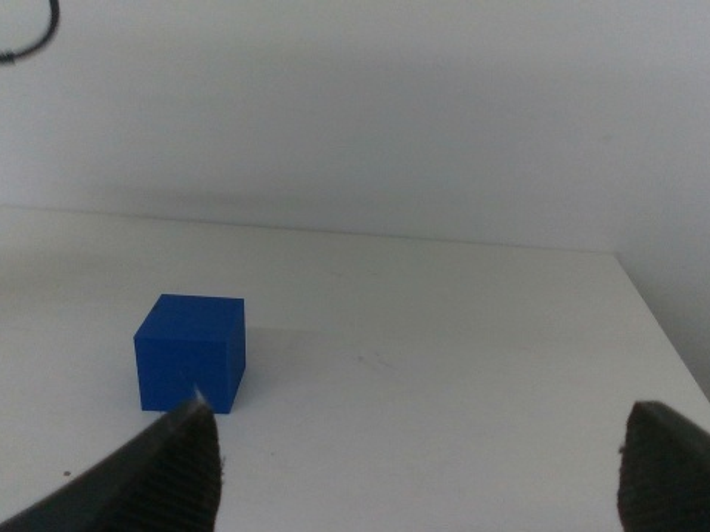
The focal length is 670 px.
how far till the fingertips are even with the blue cube at (190, 334) Answer: Around 23.5 centimetres.
How far to the left or right of where the gripper is pointing is the blue cube at (190, 334)? Answer: 11.7 centimetres left.
